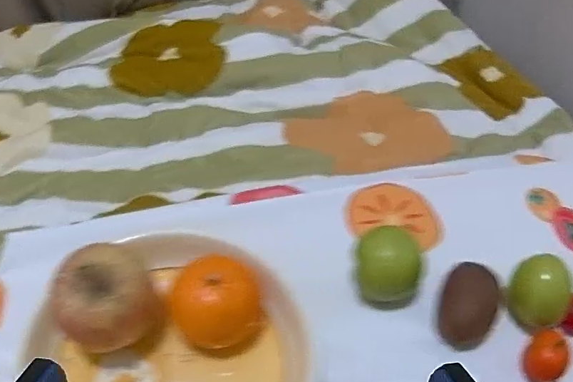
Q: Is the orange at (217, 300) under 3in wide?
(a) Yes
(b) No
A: a
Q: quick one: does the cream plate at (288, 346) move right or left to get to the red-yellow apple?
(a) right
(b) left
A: b
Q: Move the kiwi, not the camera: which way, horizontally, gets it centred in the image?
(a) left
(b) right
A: a
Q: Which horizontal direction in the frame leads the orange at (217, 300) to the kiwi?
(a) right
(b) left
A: a
